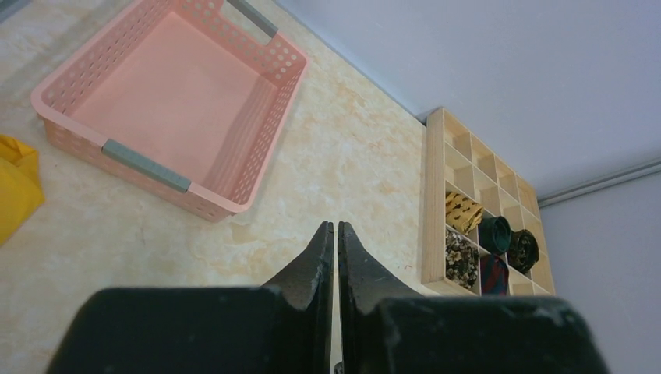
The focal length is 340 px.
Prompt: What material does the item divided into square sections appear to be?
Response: It appears to be made of light-colored wood.

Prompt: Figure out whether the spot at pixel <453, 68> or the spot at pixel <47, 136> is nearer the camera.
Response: The spot at pixel <47, 136>.

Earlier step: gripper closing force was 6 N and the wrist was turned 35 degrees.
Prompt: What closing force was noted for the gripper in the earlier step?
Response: 6 N

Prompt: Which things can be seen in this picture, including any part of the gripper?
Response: pink basket, compartment box, rolled fabrics, yellow cloth, black gripper

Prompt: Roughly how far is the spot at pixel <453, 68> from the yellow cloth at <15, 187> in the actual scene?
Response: 74.5 centimetres.

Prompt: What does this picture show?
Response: A black gripper is above a pale marbled surface with an empty pink basket, a bit of yellow cloth, and a divided box holding rolled patterned fabrics.

